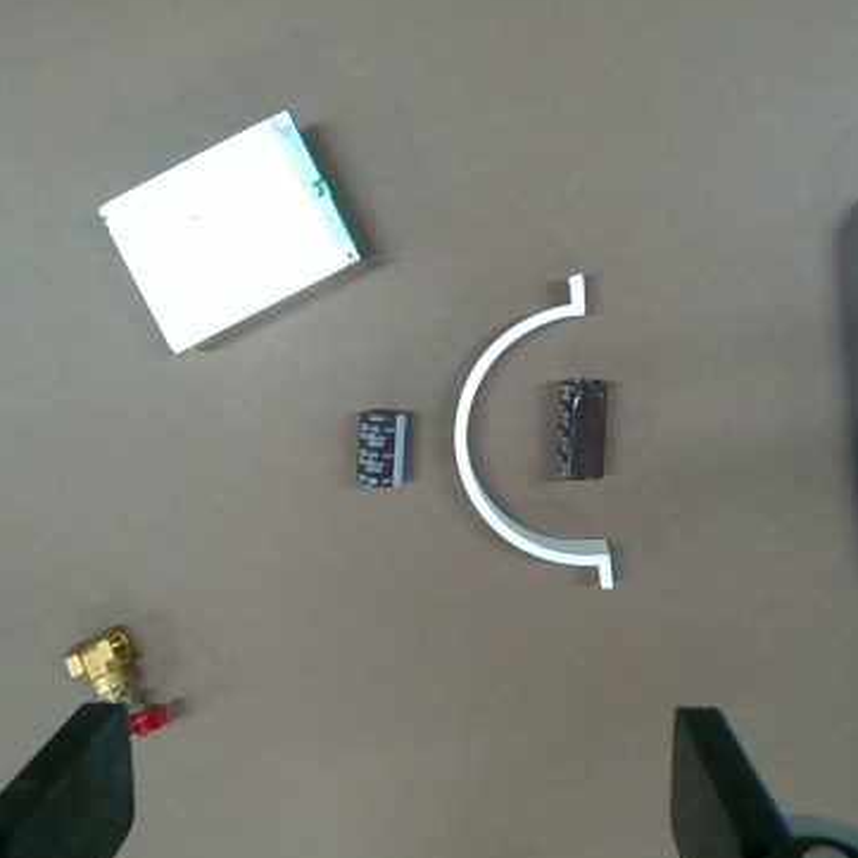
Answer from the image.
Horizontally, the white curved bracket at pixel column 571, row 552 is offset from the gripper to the right.
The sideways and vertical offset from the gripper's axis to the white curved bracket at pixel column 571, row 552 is 0.081 metres to the right and 0.066 metres down.
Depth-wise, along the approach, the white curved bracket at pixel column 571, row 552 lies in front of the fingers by 0.421 metres.
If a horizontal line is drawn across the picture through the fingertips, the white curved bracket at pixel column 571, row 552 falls above it.
